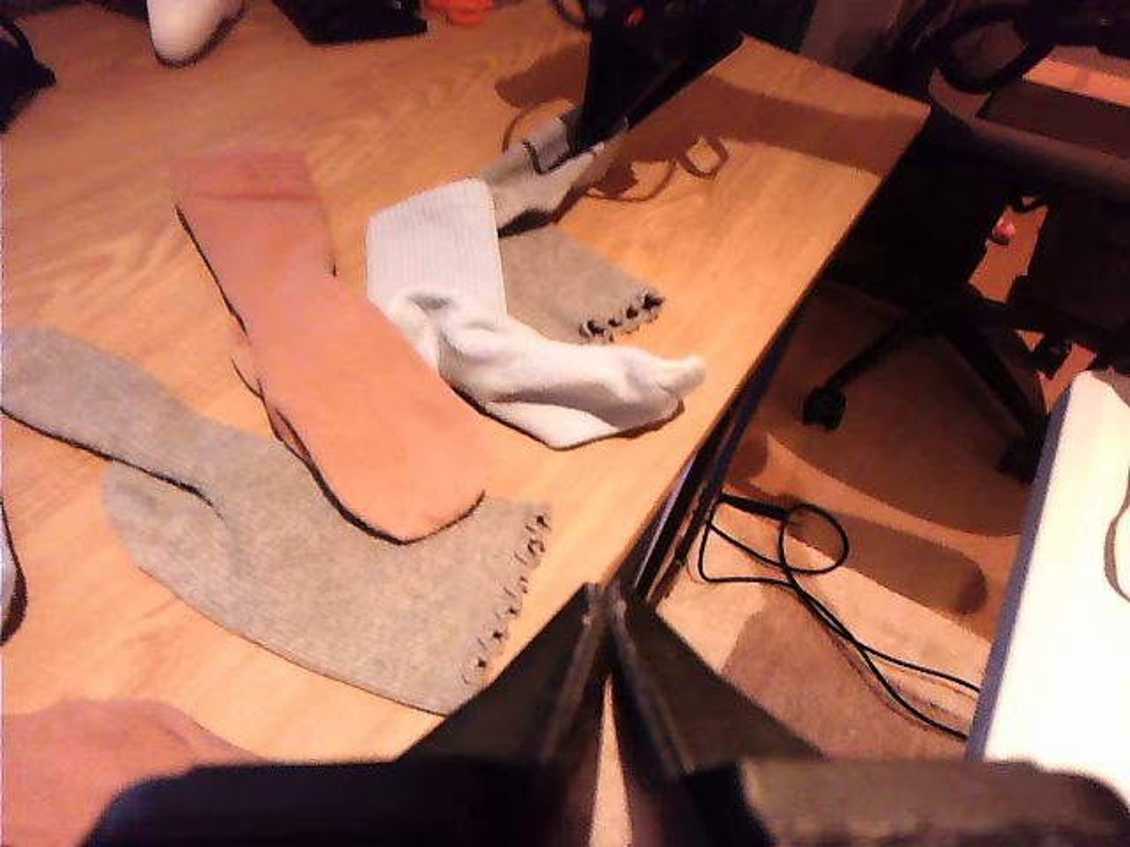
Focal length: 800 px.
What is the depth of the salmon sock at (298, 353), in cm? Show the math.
Physical size ≈ 5.7 cm
Opposite edges: (252, 385), (370, 305)
Size in pixels = √((370 - 252)² + (385 - 305)²) = 143 px
Depth = focal length × physical size / size in pixels = 800 × 5.7 / 143 = 31.9 cm
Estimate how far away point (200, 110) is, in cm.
47.8
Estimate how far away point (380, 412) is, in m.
0.316
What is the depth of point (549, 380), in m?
0.329
